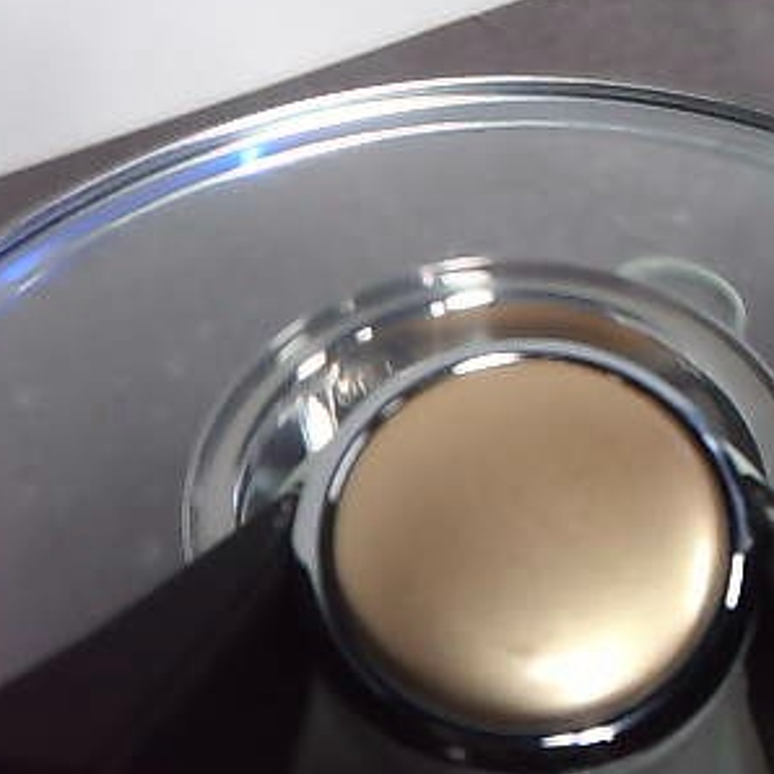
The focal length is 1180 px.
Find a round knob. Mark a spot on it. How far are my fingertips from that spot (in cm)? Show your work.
Where the fingertips would meet: at (525, 517), depth ≈ 13.3 cm
Round knob: at (533, 538), depth ≈ 9.9 cm
Forward = object depth - fingertip depth = 9.9 - 13.3 = -3.4 cm
Right of the fingertips ≈ 0.1 cm
Down from the fingertips ≈ -0.5 cm
Total distance = √(forward² + right² + down²) = √((-3.4)² + 0.1² + (-0.5)²) = 3.4 cm
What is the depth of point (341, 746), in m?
0.108
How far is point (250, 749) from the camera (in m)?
0.102
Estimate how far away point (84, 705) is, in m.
0.084
